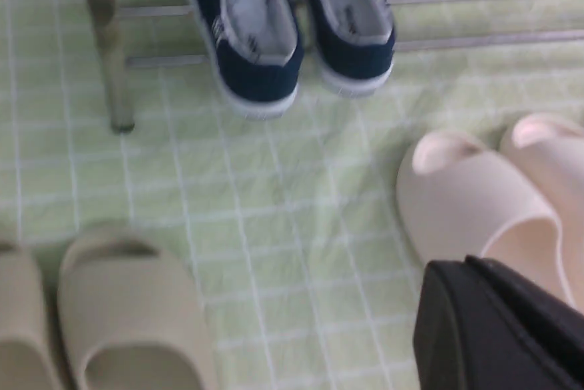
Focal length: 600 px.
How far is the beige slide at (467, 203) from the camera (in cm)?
49.4
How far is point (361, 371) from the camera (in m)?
0.50
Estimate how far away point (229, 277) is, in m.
0.53
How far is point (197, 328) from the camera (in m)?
0.46
